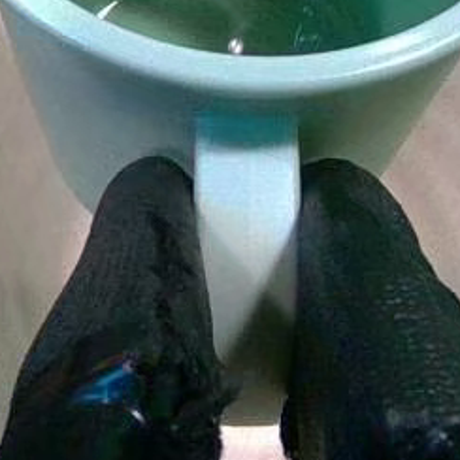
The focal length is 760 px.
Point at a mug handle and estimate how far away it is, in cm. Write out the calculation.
Position in the image: (247, 155)
Endpoints: (246, 115), (246, 385)
Apparent span = 385 - 115 = 270 px
Real span ≈ 3.0 cm
Distance from the camera = focal length * real span / apparent span = 760 * 3.0 / 270 = 8.4 cm
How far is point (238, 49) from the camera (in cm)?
16.4
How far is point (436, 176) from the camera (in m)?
0.184
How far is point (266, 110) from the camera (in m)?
0.082
